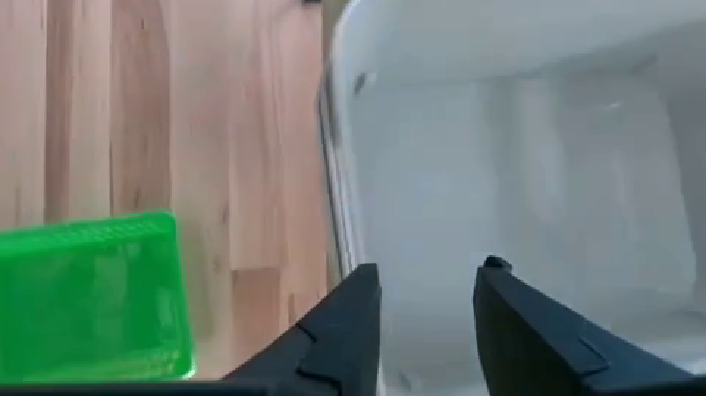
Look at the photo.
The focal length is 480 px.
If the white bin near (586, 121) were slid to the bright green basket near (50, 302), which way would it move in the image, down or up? Down.
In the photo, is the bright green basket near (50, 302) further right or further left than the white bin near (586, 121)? Left.
